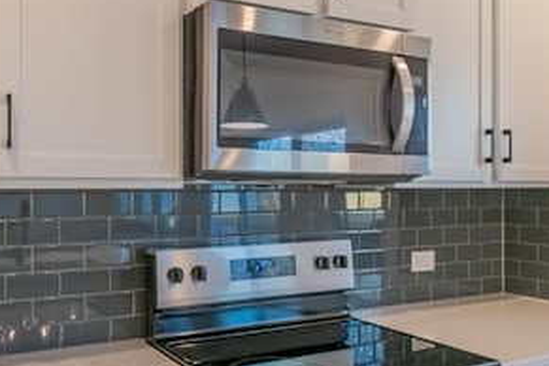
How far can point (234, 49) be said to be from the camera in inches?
58.4

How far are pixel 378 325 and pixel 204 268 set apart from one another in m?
0.70

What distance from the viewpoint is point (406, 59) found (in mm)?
1820

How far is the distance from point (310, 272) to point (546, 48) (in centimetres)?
130

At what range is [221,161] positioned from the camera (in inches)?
57.0

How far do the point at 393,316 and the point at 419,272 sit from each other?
0.28 m

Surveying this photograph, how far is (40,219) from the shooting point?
5.14 ft

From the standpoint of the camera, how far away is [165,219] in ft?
5.88

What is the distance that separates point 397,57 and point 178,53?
2.26 feet

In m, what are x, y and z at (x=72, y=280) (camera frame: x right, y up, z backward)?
(-0.61, -0.29, -1.61)

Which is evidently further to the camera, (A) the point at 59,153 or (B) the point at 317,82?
(B) the point at 317,82

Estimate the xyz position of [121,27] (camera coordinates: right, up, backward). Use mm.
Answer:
(-394, 398, -1396)

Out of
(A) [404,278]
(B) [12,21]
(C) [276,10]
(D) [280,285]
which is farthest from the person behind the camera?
(A) [404,278]

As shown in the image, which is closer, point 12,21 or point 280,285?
point 12,21

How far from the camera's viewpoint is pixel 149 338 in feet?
5.62

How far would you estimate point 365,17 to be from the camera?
173 centimetres

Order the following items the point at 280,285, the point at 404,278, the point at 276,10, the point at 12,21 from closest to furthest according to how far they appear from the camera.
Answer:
1. the point at 12,21
2. the point at 276,10
3. the point at 280,285
4. the point at 404,278

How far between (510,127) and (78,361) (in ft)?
5.79

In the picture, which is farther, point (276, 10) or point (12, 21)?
point (276, 10)

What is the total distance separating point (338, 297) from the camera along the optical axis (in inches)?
84.6

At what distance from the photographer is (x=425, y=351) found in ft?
5.81

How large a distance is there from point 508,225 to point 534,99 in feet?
2.17

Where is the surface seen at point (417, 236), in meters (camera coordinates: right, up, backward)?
(0.57, -0.22, -2.47)
